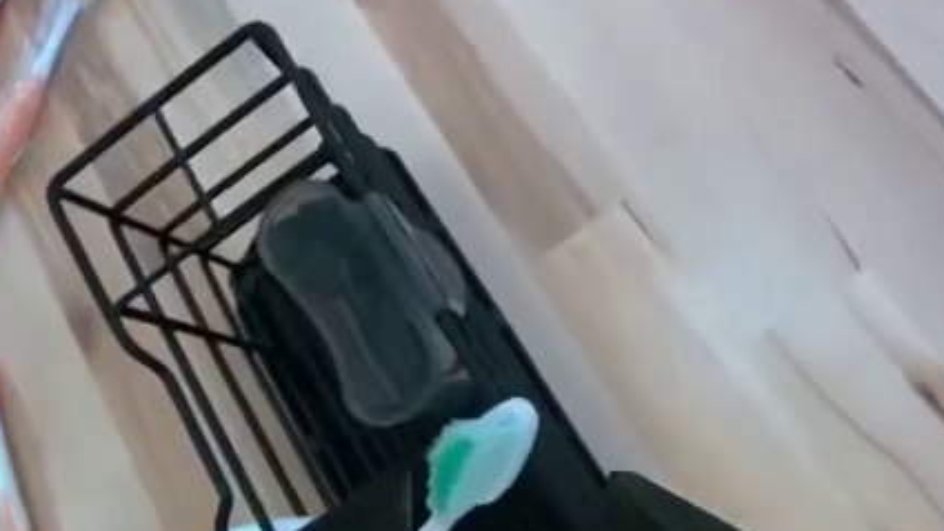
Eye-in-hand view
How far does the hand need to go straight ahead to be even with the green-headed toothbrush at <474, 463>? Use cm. 3 cm.
